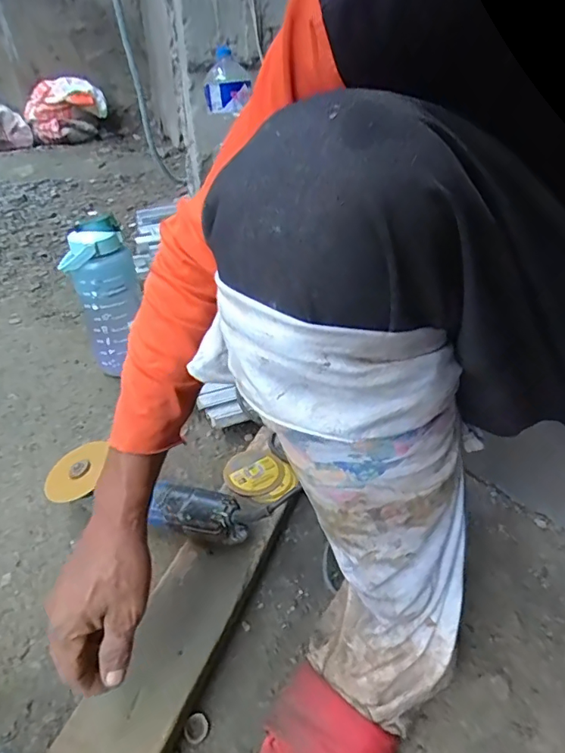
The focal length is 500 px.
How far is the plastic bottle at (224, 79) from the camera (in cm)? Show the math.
Opposite edges: (225, 44), (225, 114)
Real span ≈ 15.1 cm
Span in pixels = 114 - 44 = 70 px
Depth = focal length * real span / span in pixels = 500 * 15.1 / 70 = 107.9 cm
